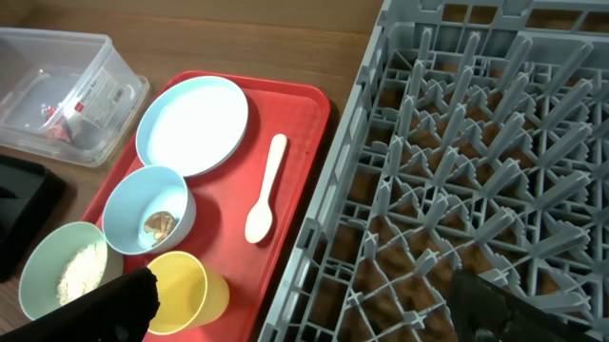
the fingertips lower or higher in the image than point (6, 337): higher
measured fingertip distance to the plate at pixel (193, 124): 0.44 m
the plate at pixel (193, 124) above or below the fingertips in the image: above
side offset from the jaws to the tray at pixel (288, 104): left by 0.02 m
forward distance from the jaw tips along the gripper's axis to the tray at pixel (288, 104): 0.40 m
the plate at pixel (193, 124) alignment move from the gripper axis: left by 0.17 m; down by 0.07 m
